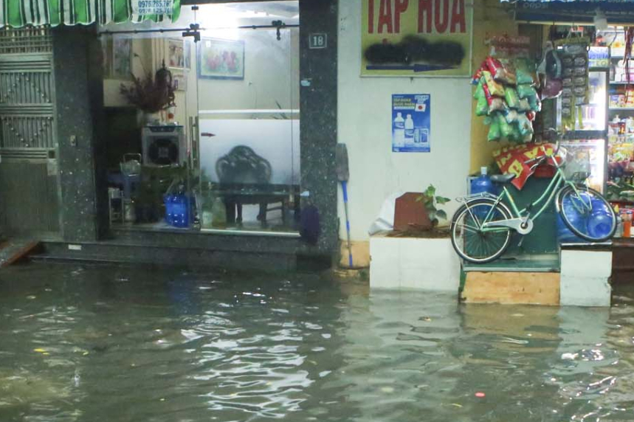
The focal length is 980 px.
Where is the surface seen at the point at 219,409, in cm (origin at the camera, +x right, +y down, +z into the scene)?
(-67, 137, 674)

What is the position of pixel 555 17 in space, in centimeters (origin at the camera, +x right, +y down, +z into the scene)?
(280, -225, 1152)

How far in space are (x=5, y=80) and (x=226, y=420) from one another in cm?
942

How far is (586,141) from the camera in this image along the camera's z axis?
12122 mm

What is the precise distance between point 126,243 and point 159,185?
999mm

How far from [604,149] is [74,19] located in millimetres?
6358

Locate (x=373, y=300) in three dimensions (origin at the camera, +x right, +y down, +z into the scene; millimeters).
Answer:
(614, 964, 10442)

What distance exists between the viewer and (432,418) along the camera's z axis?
20.9ft

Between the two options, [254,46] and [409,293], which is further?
[254,46]

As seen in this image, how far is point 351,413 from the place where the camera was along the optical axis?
652 cm

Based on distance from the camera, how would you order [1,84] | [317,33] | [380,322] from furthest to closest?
[1,84], [317,33], [380,322]

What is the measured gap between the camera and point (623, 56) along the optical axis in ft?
44.8

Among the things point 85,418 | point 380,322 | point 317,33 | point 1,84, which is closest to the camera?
point 85,418

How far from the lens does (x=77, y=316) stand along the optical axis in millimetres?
10016

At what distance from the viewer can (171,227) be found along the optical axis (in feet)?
45.4

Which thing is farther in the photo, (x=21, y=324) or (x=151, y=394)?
(x=21, y=324)

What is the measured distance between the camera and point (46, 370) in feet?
25.9

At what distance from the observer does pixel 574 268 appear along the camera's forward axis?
9.97 meters

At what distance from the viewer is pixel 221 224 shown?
1365 centimetres

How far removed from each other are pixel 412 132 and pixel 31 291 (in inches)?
190

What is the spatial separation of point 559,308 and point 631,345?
1.69m

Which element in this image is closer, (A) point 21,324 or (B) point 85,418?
(B) point 85,418

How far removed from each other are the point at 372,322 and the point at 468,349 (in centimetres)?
140
